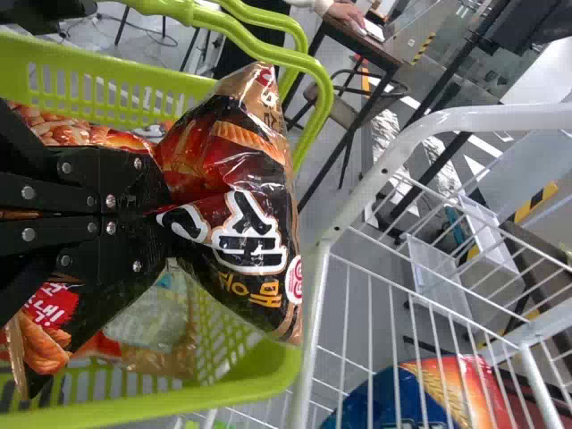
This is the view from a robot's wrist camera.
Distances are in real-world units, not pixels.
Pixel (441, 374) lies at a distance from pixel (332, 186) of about 211.8 centimeters.
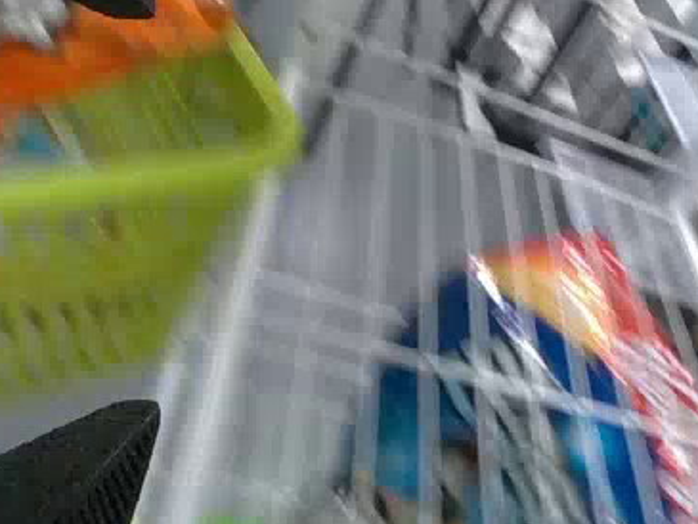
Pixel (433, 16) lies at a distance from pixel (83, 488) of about 279.7 centimeters.
